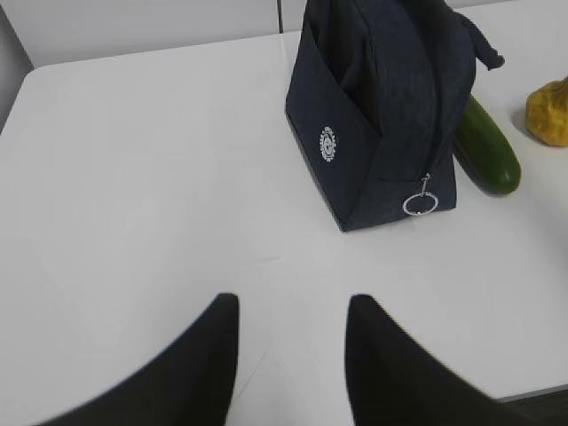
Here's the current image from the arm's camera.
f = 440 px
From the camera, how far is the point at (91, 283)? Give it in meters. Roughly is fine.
0.42 m
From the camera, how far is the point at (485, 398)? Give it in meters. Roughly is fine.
0.07 m
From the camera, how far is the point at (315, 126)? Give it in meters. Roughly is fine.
0.46 m
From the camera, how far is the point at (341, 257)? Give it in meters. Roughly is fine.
0.41 m
